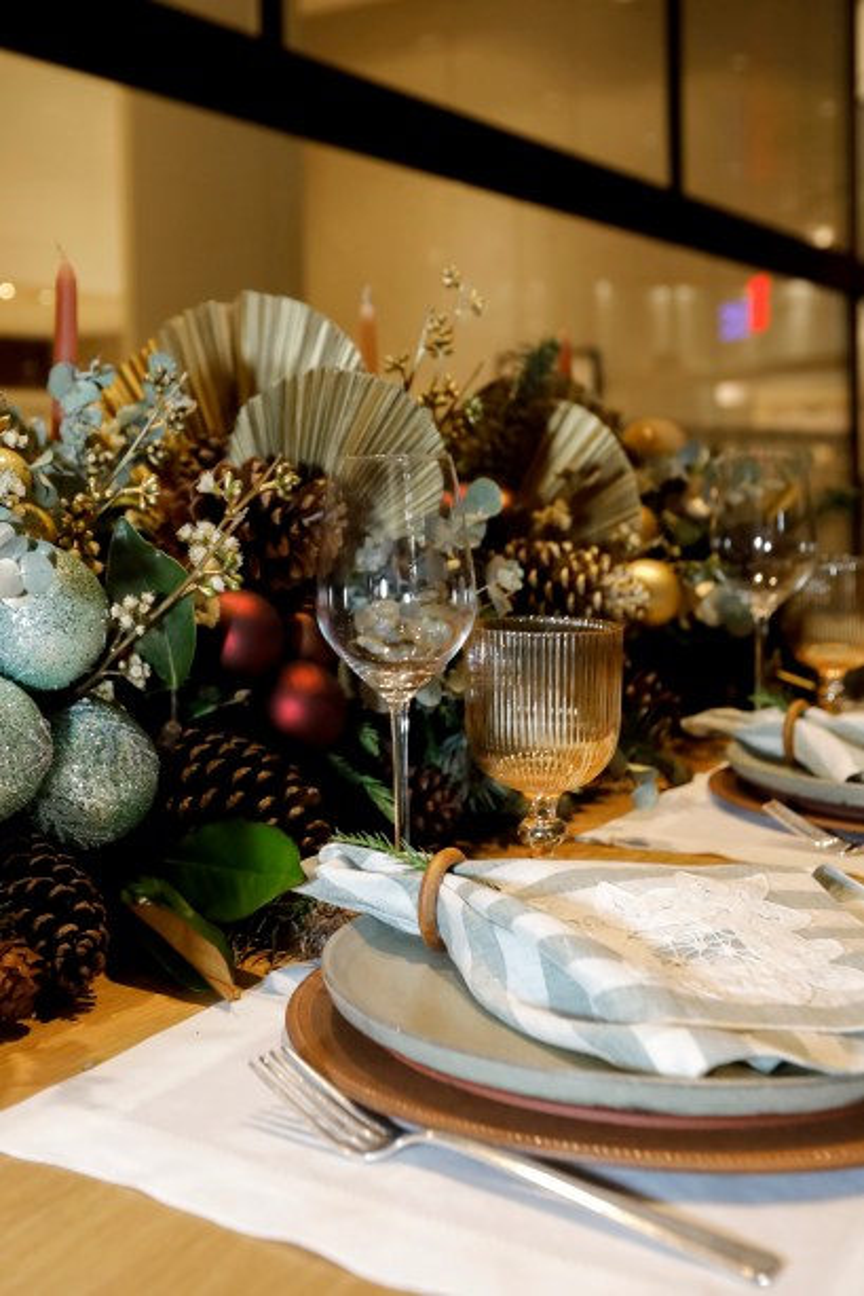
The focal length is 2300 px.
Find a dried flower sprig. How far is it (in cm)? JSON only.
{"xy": [182, 582], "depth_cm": 122.8}
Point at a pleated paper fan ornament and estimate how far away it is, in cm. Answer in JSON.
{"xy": [237, 356], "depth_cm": 148.1}
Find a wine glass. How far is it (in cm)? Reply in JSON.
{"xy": [393, 582], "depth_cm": 120.1}
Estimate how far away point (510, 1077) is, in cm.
94.6
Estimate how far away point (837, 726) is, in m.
1.489
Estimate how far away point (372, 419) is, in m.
1.389
